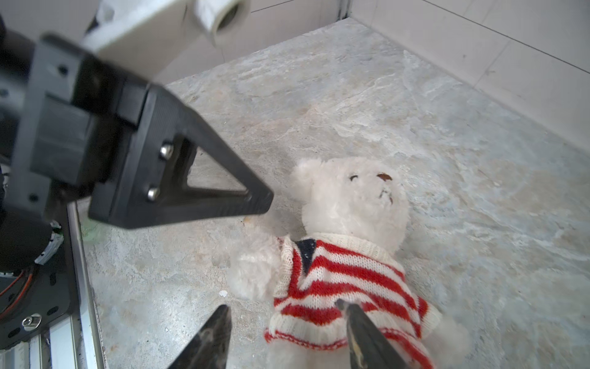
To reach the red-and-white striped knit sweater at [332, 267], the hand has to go right.
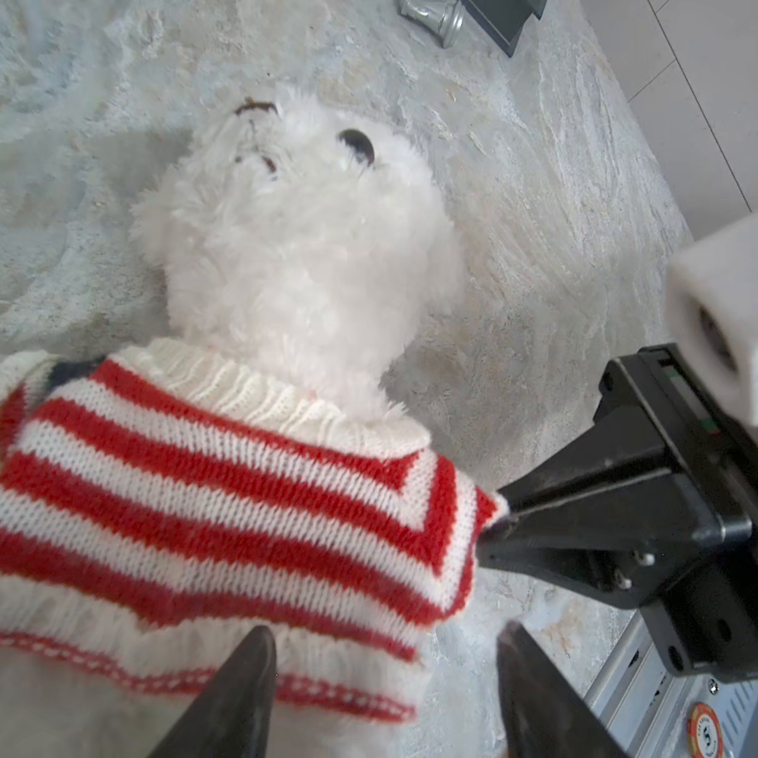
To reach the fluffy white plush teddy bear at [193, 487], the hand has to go left.
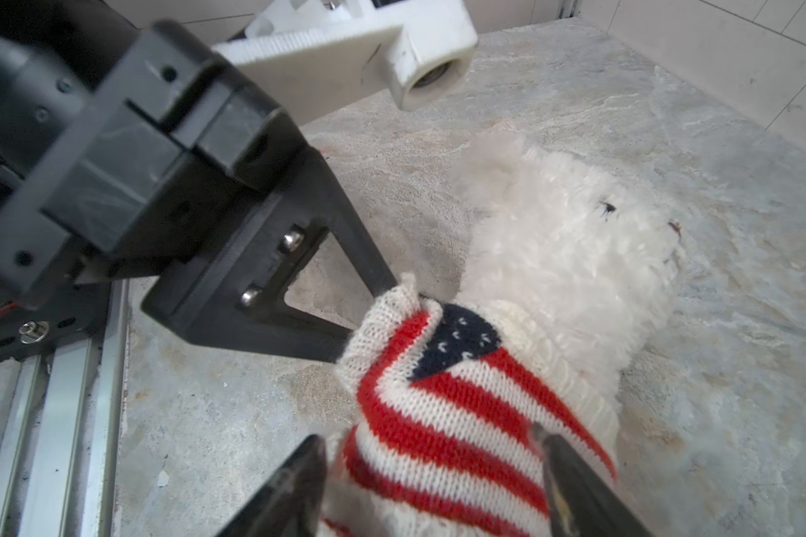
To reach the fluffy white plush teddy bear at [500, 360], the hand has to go right.
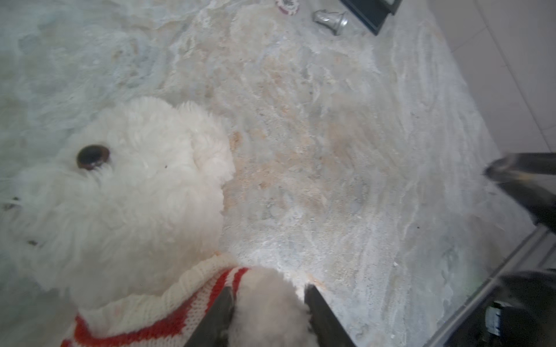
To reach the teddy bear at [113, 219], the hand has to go left.
